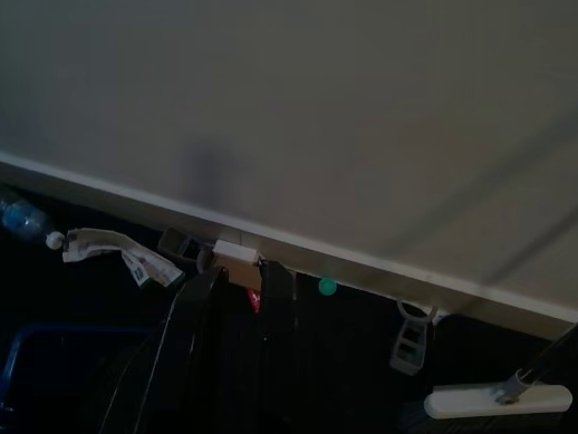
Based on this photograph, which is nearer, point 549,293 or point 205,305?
point 205,305

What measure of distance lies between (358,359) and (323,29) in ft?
1.52

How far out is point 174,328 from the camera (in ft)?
0.27

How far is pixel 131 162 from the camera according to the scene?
0.64m

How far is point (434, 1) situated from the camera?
34.8 cm

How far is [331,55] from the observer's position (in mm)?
408

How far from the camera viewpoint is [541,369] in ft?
1.75

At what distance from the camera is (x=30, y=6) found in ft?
1.48

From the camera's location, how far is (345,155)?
0.50m

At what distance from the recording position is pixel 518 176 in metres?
0.47

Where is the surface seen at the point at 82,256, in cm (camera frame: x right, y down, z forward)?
(-32.6, 6.2, 70.6)

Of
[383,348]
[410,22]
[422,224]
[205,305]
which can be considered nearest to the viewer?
[205,305]

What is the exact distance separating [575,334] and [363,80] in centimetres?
35.4

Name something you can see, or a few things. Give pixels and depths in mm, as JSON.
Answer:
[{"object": "broom", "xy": [495, 403], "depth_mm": 578}]

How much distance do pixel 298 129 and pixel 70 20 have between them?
257mm

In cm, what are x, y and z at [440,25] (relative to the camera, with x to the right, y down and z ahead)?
(12.1, -15.4, 36.2)

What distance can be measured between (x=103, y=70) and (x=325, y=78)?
25.1 cm

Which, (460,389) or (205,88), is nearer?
(205,88)
